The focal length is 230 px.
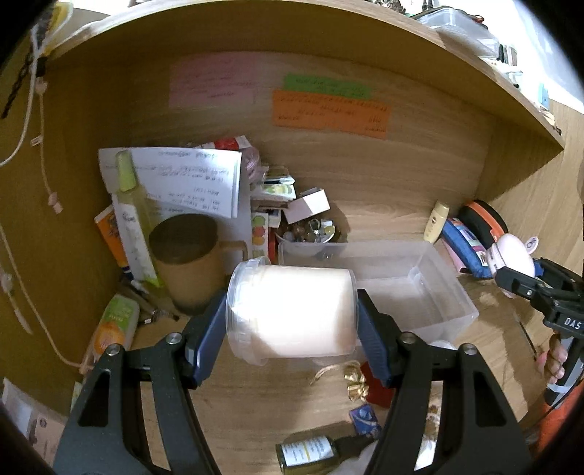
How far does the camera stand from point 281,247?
0.995ft

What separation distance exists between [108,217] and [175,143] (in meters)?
0.171

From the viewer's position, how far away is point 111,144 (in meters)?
0.245

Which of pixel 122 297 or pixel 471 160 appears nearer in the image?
pixel 122 297

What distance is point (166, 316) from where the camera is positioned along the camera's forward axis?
0.269 meters

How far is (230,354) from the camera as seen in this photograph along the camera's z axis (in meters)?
0.242

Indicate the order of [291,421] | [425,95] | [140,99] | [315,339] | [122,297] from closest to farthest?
[315,339], [291,421], [122,297], [140,99], [425,95]

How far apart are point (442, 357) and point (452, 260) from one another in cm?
47.0

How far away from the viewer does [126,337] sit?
0.212 metres

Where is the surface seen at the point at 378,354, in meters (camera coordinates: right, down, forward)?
(0.033, 0.044, 0.071)

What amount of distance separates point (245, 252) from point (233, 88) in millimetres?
255

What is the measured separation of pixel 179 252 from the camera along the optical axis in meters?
0.223

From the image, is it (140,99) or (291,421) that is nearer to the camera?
(291,421)

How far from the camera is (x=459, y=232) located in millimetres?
395

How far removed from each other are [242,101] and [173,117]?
121 millimetres

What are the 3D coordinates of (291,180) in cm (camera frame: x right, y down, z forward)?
(0.0, -8.3, 32.7)

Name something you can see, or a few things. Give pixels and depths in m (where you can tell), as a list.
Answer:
- translucent lidded tub (290, 314): 0.102 m
- worktop (256, 413): 0.184 m
- clear plastic bin (420, 289)

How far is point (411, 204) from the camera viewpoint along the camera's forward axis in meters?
0.449
